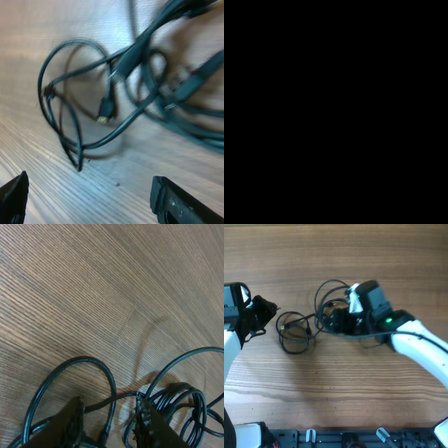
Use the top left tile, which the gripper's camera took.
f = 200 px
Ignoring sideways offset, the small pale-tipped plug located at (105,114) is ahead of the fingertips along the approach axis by 0.128 m.
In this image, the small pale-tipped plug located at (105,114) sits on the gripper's right.
